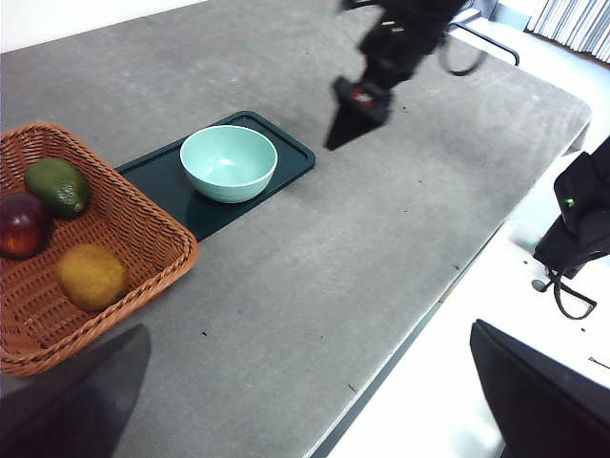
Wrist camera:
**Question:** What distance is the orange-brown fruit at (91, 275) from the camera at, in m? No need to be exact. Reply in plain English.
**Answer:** The depth of the orange-brown fruit at (91, 275) is 0.41 metres.

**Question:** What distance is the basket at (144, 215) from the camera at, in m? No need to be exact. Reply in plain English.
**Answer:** The depth of the basket at (144, 215) is 0.46 metres.

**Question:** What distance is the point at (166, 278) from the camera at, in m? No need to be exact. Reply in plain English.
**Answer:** The depth of the point at (166, 278) is 0.41 metres.

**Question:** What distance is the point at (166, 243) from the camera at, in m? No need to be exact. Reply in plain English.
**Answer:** The depth of the point at (166, 243) is 0.46 metres.

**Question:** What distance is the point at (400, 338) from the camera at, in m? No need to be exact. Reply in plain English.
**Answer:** The depth of the point at (400, 338) is 0.47 metres.

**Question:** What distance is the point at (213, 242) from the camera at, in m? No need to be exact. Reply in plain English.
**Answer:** The depth of the point at (213, 242) is 0.52 metres.

